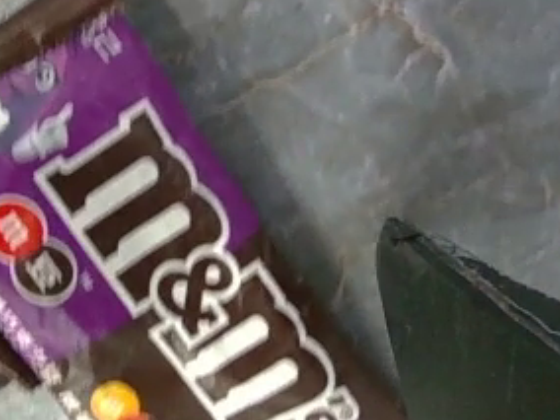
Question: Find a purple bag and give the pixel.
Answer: (176, 320)

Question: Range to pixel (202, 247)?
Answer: Its depth is about 147 millimetres.

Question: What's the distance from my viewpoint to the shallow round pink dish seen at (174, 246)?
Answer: The camera can't see the shallow round pink dish from here.

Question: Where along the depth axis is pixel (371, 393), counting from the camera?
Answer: 161 millimetres from the camera.

